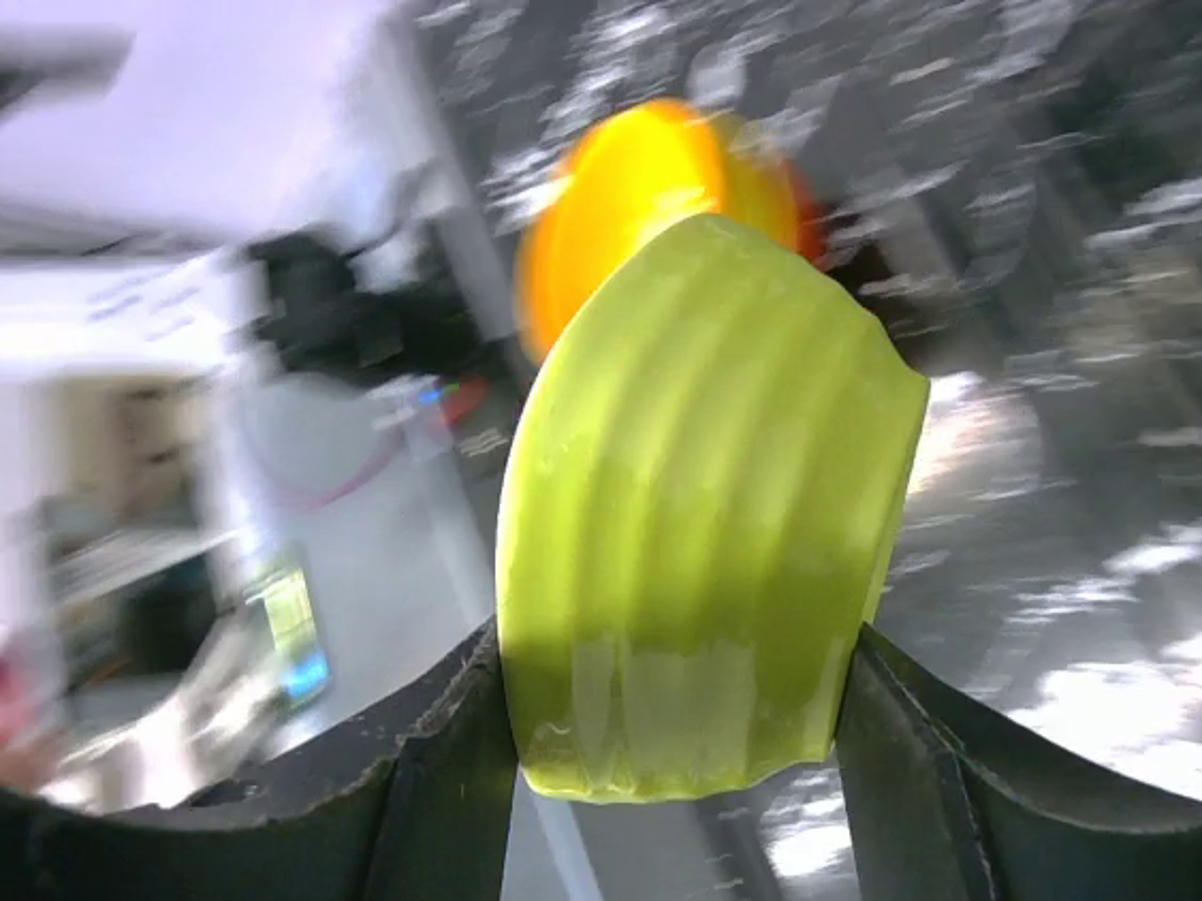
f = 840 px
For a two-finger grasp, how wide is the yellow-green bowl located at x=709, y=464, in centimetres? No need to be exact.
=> About 5 centimetres
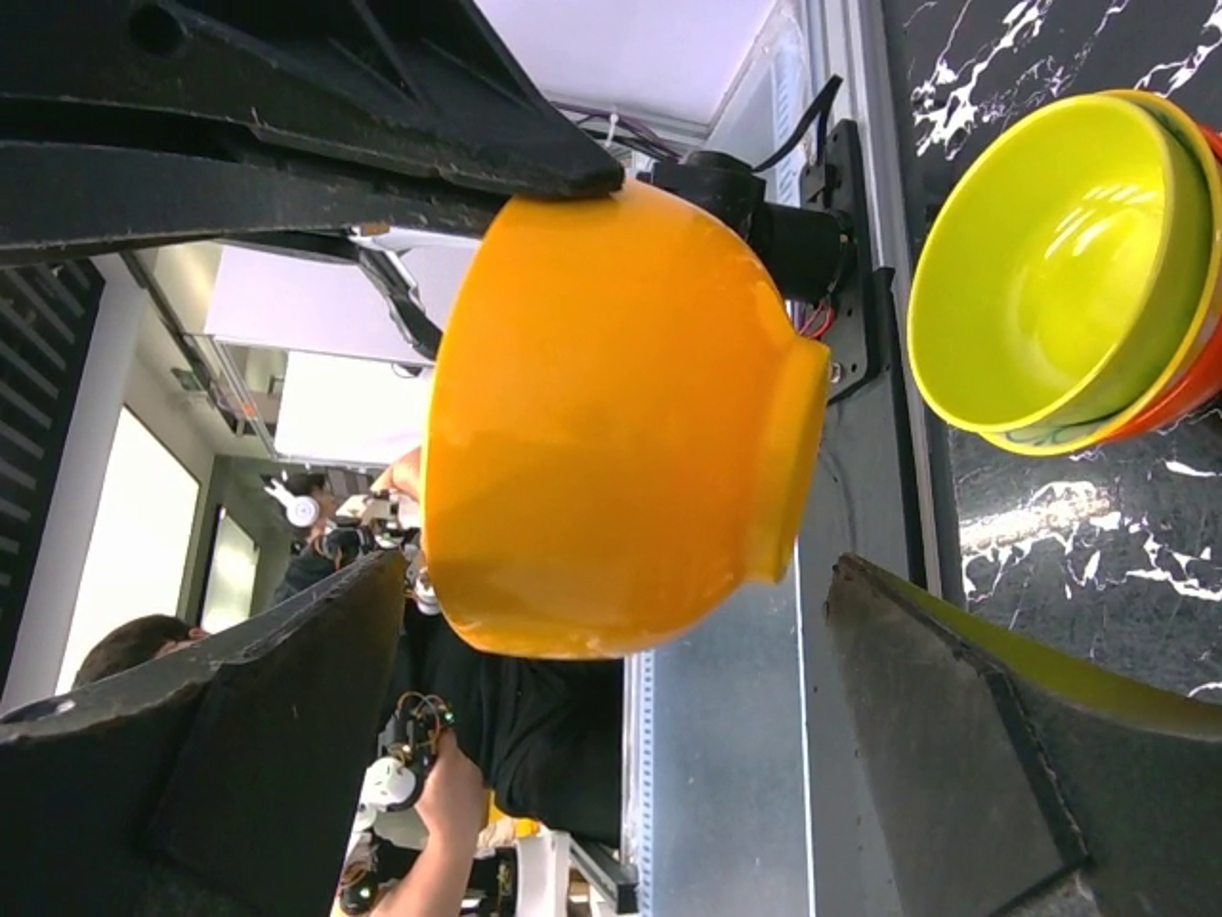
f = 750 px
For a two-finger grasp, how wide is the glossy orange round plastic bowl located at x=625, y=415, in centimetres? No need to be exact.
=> About 6 centimetres
